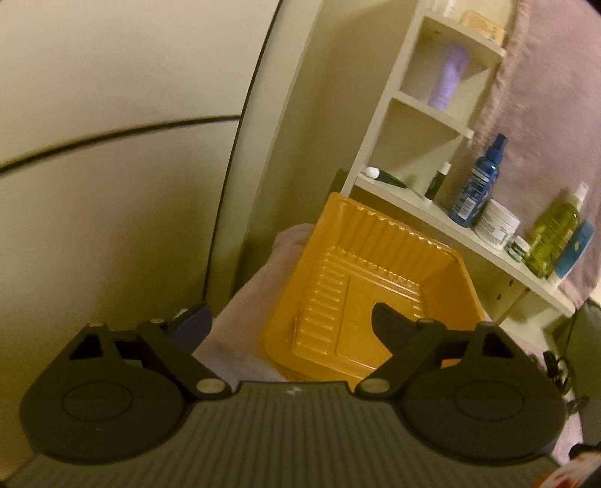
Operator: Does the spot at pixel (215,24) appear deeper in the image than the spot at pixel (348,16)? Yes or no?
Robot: No
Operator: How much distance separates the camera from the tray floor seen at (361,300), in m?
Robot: 0.304 m
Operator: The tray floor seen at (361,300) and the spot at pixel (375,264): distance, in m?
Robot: 0.082 m
